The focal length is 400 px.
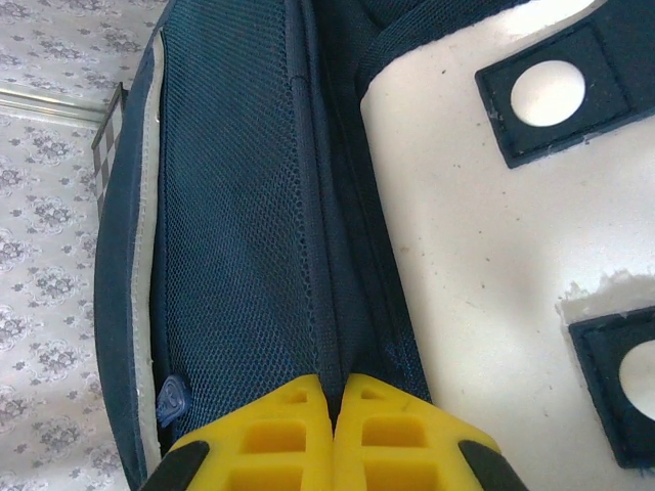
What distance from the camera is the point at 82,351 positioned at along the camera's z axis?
2.088ft

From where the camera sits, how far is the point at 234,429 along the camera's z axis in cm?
6.8

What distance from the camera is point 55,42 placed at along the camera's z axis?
0.536 m

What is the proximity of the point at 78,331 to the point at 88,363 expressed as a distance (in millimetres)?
54

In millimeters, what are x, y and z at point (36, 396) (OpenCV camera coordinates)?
(-438, 226, 590)

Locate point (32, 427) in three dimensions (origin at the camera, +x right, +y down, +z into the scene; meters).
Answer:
(-0.437, 0.267, 0.582)

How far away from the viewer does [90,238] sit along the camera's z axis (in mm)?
672

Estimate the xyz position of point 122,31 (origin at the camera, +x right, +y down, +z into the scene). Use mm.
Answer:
(-278, -287, 530)

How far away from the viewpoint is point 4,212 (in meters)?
0.602

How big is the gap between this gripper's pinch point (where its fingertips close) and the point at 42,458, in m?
0.706

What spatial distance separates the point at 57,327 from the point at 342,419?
704 mm

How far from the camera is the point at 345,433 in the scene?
0.066 metres

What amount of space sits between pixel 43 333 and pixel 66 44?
0.424m

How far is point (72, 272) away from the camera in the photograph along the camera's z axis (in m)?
0.646

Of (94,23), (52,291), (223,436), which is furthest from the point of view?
(52,291)

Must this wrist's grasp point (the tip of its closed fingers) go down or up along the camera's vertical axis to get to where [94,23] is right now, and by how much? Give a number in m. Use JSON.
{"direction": "up", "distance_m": 0.322}

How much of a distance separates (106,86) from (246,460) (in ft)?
2.438

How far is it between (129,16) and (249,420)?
0.595 metres

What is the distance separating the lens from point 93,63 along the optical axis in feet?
1.930

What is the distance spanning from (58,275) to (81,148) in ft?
0.729

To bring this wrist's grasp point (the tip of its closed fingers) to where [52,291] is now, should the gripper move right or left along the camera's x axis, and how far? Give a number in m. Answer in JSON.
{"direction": "left", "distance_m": 0.438}

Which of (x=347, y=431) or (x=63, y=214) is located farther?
(x=63, y=214)

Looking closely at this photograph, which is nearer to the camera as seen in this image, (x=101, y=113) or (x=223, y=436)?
(x=223, y=436)

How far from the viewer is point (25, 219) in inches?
24.28

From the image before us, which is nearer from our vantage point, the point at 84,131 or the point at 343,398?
the point at 343,398

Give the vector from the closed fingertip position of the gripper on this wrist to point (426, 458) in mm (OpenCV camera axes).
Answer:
(13, -4, -34)

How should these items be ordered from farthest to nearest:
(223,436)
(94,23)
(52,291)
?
(52,291) → (94,23) → (223,436)
